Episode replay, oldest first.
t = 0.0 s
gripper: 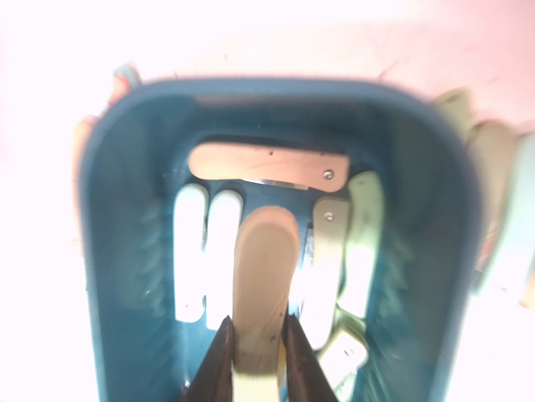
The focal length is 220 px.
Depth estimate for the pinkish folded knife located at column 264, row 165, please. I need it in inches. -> 5.7
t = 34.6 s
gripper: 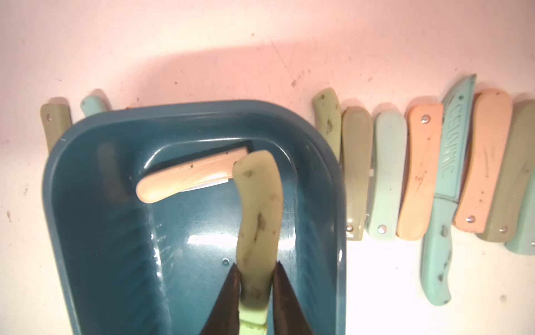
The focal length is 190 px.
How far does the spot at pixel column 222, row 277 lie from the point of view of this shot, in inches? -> 6.9
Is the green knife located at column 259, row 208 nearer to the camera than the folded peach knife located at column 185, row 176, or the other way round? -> green knife
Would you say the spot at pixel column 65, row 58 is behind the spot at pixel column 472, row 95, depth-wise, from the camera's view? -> yes
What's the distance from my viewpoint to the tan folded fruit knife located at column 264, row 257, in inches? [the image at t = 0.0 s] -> 3.1
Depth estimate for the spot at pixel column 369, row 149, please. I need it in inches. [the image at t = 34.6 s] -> 5.6
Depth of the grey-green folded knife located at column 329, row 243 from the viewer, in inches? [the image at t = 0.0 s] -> 5.8
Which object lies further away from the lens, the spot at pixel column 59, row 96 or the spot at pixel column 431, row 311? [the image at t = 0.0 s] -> spot at pixel column 59, row 96
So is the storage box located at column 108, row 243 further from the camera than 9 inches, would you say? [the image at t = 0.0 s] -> no
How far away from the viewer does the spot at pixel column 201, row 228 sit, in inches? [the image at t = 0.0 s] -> 6.4
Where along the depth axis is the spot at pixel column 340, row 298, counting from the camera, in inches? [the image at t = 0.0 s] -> 6.0
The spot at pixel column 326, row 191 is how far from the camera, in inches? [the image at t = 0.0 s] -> 5.6
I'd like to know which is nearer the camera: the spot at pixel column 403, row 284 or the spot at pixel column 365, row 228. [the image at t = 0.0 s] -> spot at pixel column 403, row 284
